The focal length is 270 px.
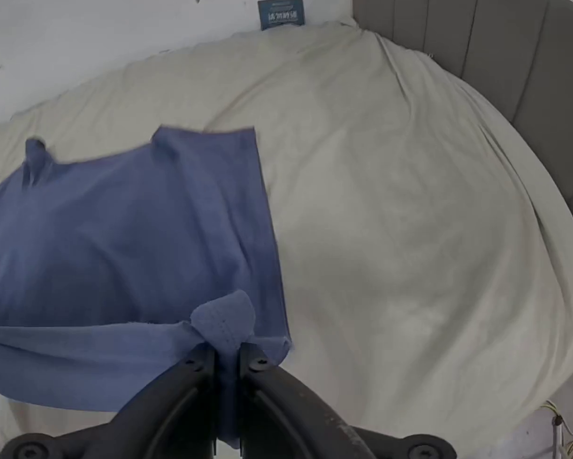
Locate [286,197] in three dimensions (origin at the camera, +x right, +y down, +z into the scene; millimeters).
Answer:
(0, -37, 311)

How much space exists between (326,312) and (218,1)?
1.084 m

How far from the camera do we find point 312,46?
0.610 meters

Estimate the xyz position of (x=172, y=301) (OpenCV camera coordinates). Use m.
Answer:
(-0.110, 0.073, 0.240)

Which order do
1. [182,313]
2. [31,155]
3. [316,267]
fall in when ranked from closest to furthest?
[182,313]
[316,267]
[31,155]

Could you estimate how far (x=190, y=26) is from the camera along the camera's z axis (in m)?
0.784

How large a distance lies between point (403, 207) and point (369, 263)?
0.289ft

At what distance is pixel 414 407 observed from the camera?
0.602ft

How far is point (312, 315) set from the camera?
237 millimetres

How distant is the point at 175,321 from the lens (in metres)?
0.229

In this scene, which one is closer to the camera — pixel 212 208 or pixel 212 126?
pixel 212 208

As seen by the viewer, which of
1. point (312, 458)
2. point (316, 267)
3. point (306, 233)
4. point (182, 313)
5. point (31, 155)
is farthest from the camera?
point (31, 155)

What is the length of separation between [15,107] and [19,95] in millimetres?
80

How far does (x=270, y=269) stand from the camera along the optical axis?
0.857 feet

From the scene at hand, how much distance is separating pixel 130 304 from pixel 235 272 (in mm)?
119

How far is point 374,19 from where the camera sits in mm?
660

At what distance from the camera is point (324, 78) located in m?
0.474

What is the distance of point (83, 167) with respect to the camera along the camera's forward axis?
0.367 meters

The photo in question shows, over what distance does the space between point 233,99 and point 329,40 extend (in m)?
0.420

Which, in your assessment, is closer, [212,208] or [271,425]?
[271,425]

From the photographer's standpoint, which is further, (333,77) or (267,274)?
(333,77)

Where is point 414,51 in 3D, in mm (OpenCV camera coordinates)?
(333, -422, 520)

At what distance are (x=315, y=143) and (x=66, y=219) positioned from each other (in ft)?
1.265
